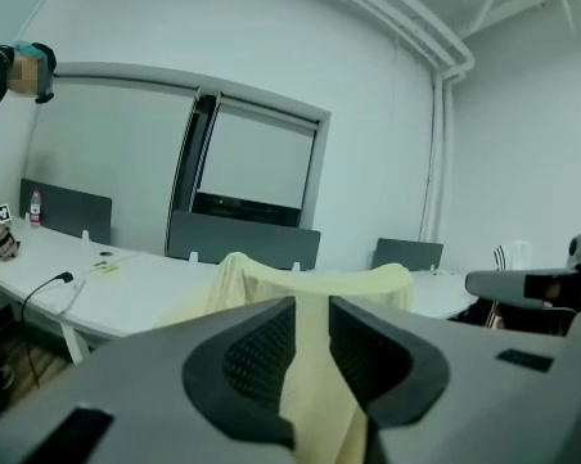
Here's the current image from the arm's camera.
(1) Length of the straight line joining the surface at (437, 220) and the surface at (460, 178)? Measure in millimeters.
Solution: ~460 millimeters.
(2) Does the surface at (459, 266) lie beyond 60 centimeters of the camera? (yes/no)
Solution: Yes.
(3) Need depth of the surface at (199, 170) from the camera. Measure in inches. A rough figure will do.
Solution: ~43 inches.
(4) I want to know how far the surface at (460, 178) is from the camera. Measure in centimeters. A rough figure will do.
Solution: ~131 centimeters.
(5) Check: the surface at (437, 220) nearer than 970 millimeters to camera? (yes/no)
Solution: No.
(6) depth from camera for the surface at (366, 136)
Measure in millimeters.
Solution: ~1162 millimeters.
